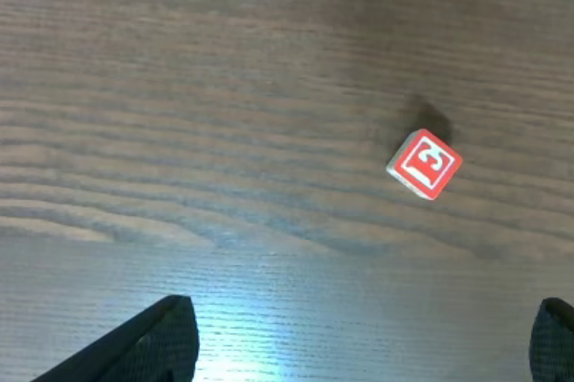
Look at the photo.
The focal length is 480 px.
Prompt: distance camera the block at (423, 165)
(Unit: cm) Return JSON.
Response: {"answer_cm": 27.1}

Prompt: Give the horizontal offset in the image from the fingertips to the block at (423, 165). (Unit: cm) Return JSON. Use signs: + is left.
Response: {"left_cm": -3.6}

